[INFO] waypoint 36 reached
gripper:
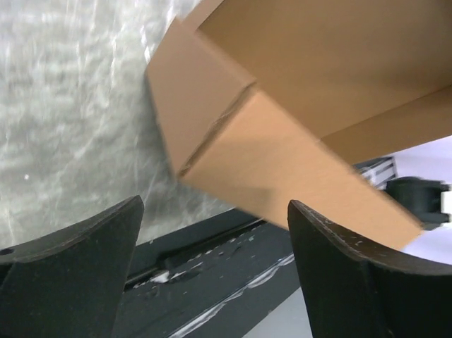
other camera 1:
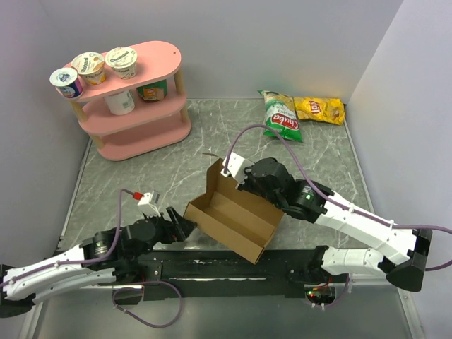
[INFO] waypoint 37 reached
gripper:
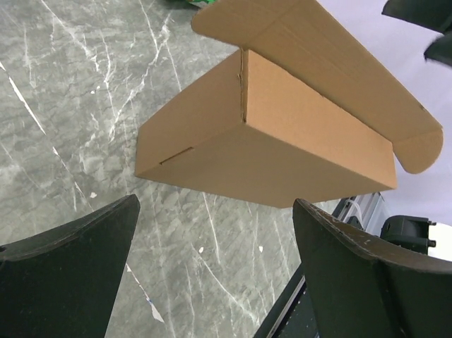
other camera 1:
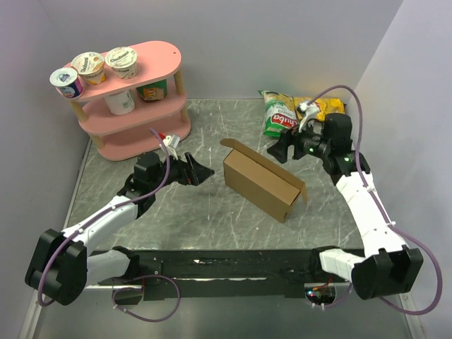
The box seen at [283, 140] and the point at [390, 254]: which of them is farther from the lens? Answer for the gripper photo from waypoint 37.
box seen at [283, 140]
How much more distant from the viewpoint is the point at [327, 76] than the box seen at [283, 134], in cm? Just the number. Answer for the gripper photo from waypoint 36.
16.2
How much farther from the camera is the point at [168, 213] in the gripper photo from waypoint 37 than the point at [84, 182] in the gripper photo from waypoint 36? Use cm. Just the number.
9.8
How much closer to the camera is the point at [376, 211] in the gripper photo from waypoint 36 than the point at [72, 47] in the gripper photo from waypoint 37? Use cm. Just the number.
10.4
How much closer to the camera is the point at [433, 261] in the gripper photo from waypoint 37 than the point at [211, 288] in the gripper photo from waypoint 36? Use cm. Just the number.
23.5
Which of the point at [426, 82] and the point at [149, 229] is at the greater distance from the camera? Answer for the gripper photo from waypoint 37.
point at [426, 82]
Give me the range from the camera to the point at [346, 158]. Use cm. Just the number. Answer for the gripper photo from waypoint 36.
36.3
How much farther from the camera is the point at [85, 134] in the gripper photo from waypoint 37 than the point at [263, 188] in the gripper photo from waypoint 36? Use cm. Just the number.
13.6
